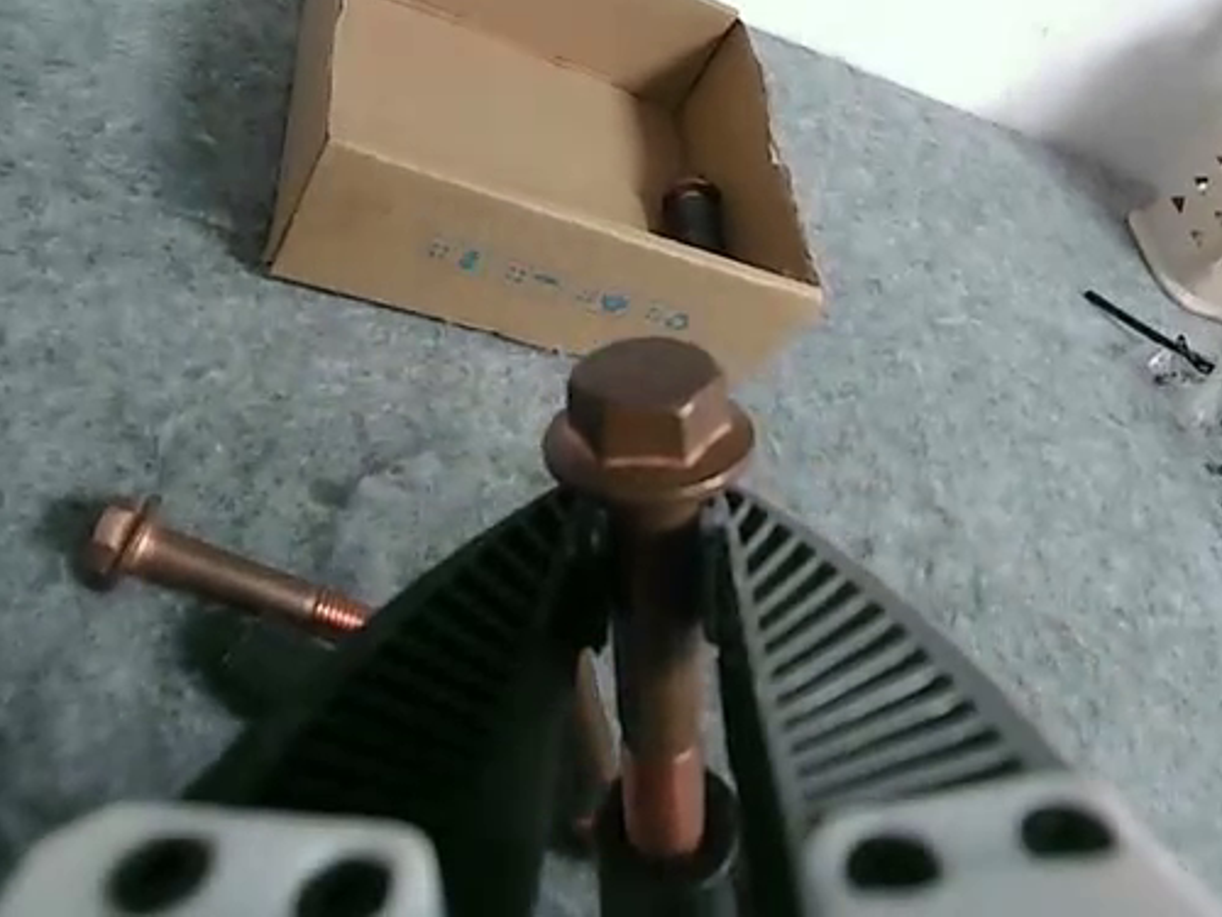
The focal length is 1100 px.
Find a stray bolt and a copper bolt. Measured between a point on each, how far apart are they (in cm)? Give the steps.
Stray bolt: pixel (211, 570), depth ~ 22.6 cm
Copper bolt: pixel (648, 426), depth ~ 10.7 cm
Difference in the image plane ~ 10.2 cm
Depth difference = 22.6 - 10.7 = 11.9 cm
Total distance = sqrt(difference in the image plane**2 + depth difference**2) = sqrt(10.2**2 + 11.9**2) = 15.7 cm
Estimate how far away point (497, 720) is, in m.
0.087
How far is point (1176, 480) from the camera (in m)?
0.469
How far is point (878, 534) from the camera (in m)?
0.351
